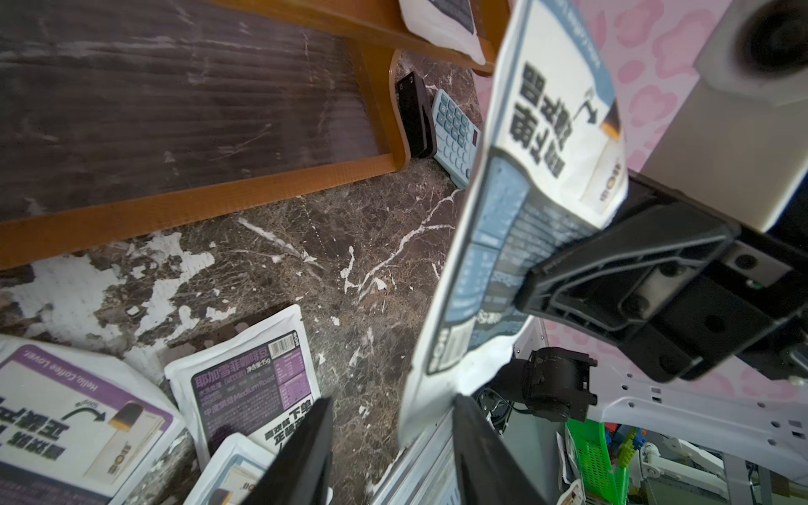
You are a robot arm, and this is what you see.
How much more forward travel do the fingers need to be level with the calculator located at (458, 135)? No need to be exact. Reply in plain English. Along where the gripper points, the separation between its tips and the calculator located at (458, 135) is 43 centimetres.
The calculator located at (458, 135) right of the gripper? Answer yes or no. yes
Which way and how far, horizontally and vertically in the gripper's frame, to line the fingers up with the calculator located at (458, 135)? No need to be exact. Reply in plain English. The sideways and vertical offset from the gripper's axis to the calculator located at (458, 135) is 10 centimetres to the right and 4 centimetres up.
